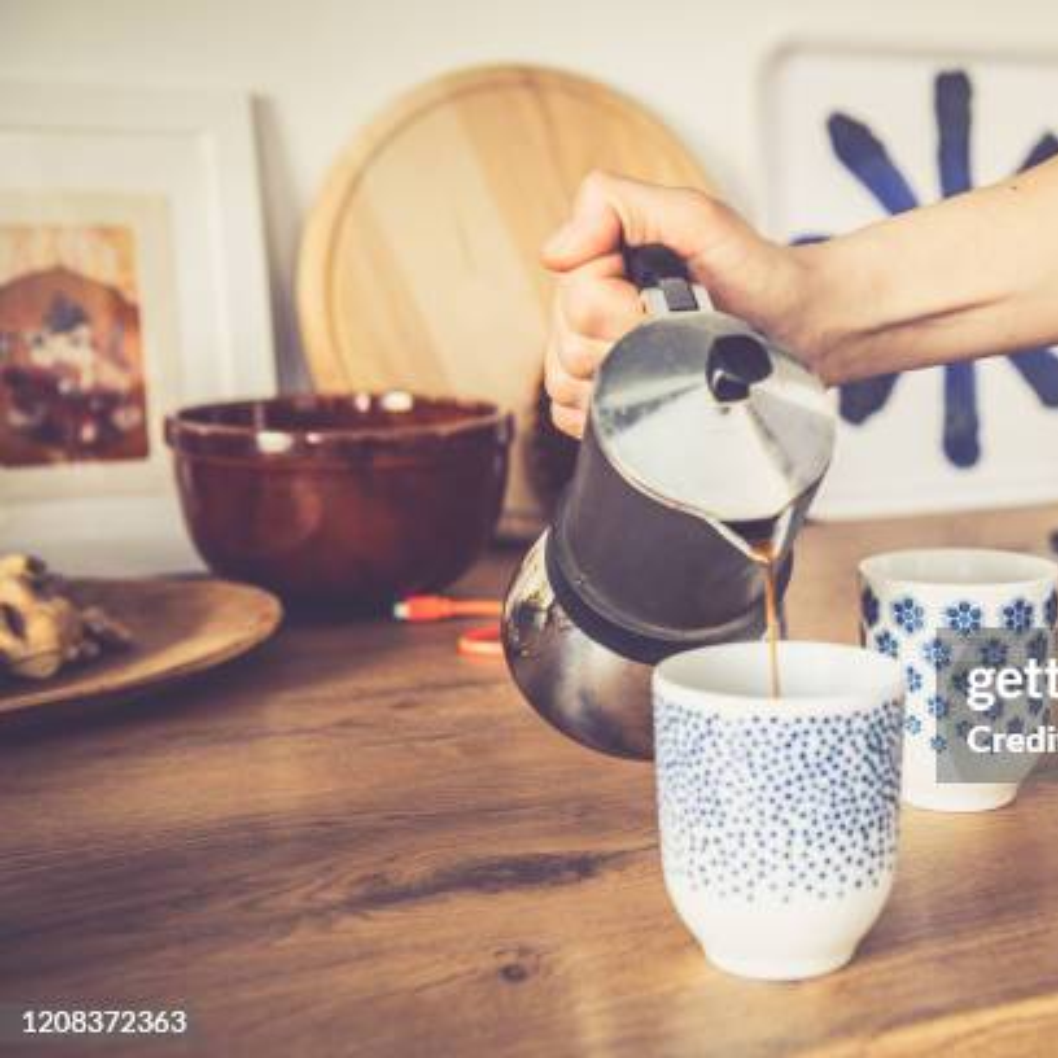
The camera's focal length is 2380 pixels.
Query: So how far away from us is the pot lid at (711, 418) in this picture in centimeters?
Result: 85.5 cm.
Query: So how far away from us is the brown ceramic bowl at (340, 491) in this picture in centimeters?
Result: 129.2 cm.
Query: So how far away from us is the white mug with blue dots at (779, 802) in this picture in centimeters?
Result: 86.7 cm.
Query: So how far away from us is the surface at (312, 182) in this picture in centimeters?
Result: 153.4 cm.
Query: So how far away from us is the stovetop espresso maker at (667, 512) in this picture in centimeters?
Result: 95.5 cm.
